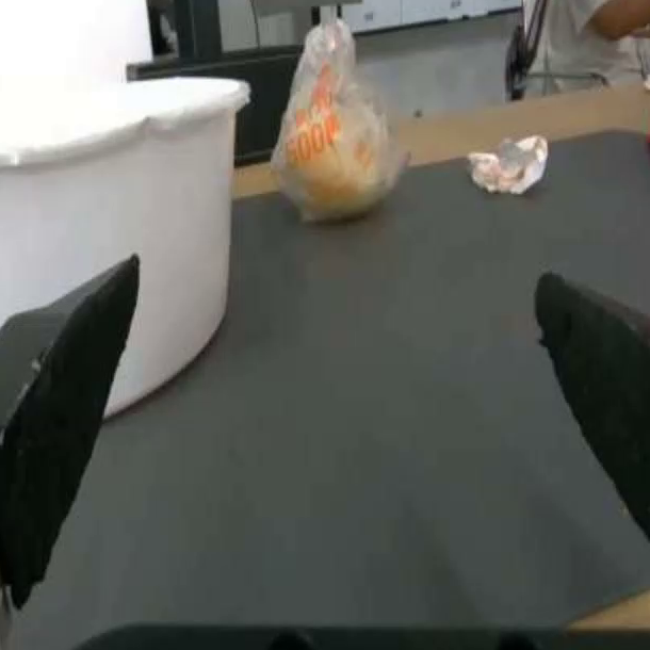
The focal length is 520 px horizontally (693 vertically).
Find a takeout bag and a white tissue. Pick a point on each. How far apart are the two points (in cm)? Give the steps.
Takeout bag: at (337, 161), depth ≈ 35.3 cm
White tissue: at (515, 168), depth ≈ 40.1 cm
Gap across the image ≈ 14.2 cm
Depth gap = 40.1 - 35.3 = 4.8 cm
Total distance = √(gap across the image² + depth gap²) = √(14.2² + 4.8²) = 15.0 cm
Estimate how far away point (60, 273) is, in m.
0.178
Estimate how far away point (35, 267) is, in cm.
17.3
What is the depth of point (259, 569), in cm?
15.3
